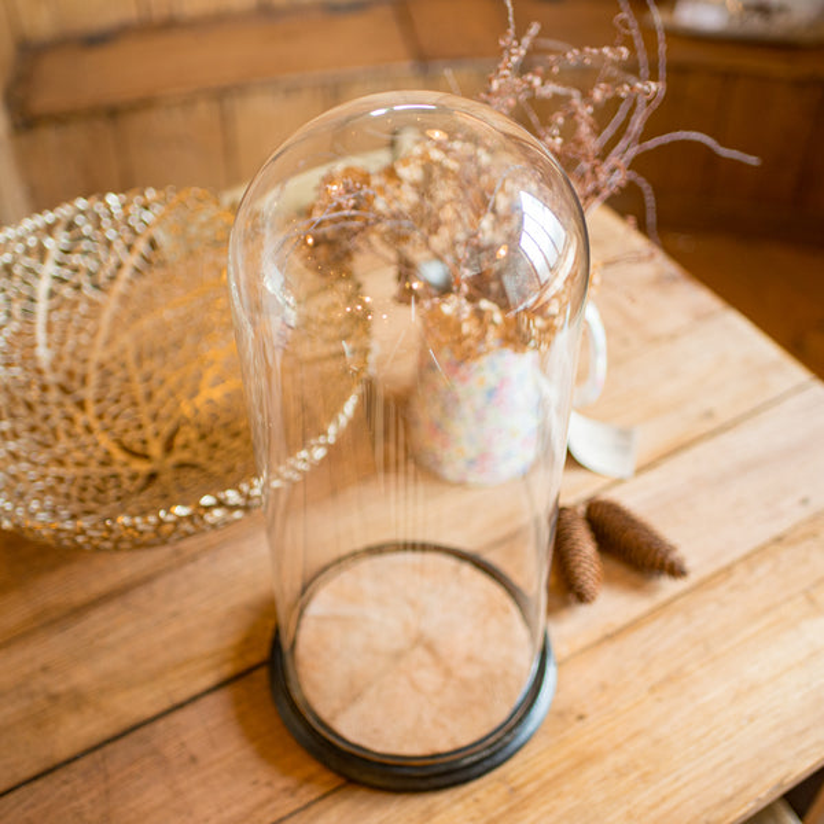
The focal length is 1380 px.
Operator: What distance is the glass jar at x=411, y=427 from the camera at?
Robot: Roughly 74.8 centimeters.
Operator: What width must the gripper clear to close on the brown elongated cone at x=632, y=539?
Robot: Roughly 2.5 centimeters.
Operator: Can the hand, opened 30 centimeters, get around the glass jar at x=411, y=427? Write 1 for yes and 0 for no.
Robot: 1
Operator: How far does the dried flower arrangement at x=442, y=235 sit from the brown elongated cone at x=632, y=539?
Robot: Roughly 22.5 centimeters.
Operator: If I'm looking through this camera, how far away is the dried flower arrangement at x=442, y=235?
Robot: Roughly 72.2 centimeters.
